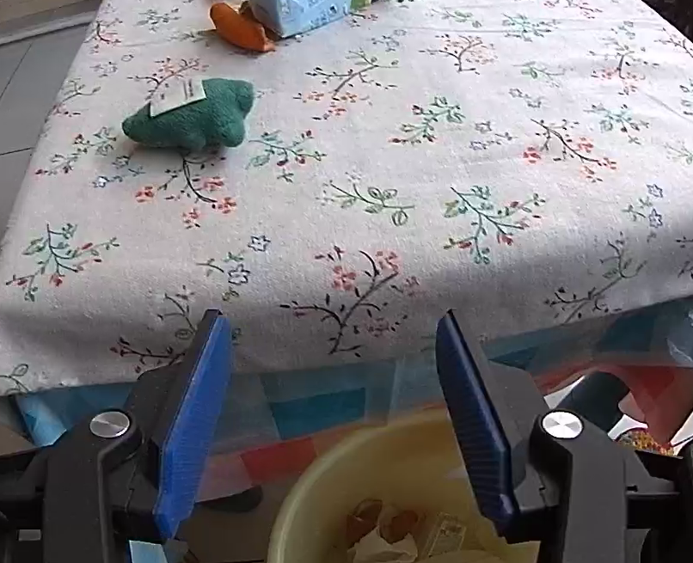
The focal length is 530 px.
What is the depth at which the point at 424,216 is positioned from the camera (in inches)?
9.36

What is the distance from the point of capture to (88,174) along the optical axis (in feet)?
0.851

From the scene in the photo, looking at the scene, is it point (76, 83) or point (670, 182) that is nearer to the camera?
point (670, 182)

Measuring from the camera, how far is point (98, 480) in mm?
67

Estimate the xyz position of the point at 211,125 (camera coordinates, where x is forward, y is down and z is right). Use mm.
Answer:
(254, -77, -69)

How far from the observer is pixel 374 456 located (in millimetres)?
382

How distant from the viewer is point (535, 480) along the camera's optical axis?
0.241ft

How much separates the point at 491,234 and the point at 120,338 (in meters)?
0.169

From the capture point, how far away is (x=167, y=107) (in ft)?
0.833

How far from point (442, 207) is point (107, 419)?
19.0 centimetres

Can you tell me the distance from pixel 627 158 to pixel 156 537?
28.2 centimetres

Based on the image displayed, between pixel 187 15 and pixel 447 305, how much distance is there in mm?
318

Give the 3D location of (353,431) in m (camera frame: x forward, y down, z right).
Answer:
(0.348, 0.101, 0.005)

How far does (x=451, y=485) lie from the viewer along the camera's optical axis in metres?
0.462

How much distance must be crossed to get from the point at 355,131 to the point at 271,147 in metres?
0.047

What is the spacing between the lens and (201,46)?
0.341m

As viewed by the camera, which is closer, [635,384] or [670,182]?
[670,182]

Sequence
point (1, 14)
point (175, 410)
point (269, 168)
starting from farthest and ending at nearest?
1. point (1, 14)
2. point (269, 168)
3. point (175, 410)

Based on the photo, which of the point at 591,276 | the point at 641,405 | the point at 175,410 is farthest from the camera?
the point at 641,405

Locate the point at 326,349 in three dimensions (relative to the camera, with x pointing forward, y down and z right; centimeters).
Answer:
(23.4, 3.0, -0.9)

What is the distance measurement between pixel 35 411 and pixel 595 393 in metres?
0.519

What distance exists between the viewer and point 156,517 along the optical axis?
0.067m
